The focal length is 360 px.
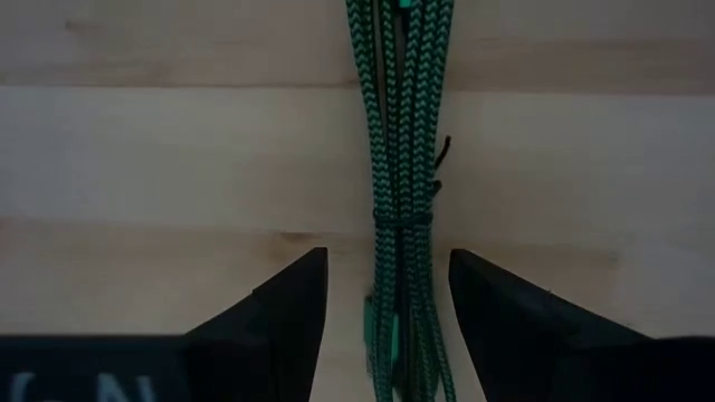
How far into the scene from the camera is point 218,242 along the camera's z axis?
132 millimetres

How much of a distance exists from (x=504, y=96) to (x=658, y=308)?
0.089 meters

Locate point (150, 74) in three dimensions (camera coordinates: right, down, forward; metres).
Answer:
(-0.069, -0.043, 0.118)

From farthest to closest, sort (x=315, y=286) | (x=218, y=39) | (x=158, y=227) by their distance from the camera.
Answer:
(x=158, y=227) > (x=218, y=39) > (x=315, y=286)

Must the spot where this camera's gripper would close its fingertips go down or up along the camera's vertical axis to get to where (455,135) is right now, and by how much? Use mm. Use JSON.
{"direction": "up", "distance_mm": 41}

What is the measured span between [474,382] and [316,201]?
0.296ft

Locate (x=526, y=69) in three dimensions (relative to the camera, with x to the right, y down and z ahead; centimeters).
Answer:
(4.9, -4.0, 10.5)

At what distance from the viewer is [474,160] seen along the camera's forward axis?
0.114 meters

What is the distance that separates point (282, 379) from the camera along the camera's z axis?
0.063m

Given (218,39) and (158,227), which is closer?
(218,39)

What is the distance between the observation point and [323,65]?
0.111 m

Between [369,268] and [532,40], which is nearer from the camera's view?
[532,40]

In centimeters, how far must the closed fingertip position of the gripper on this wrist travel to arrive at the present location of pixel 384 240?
0.9

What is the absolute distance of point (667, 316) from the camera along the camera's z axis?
12.1cm

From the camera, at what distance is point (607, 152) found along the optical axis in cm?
10.9

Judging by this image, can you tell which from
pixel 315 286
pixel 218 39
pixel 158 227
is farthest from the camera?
pixel 158 227

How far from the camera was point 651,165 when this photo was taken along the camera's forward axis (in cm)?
10.9

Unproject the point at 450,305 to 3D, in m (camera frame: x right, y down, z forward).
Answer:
(0.032, 0.036, 0.127)

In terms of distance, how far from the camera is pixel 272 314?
65mm

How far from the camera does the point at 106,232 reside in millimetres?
136

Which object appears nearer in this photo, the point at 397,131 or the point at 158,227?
the point at 397,131

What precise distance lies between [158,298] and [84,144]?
0.206 ft

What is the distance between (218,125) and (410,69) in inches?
2.57

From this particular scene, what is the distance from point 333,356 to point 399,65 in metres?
0.107

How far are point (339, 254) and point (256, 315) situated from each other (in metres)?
0.064

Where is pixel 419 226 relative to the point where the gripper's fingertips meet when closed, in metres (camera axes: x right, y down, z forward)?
(0.008, -0.013, 0.000)

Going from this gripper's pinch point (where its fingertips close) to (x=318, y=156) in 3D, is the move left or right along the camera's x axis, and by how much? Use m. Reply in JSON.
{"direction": "left", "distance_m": 0.024}
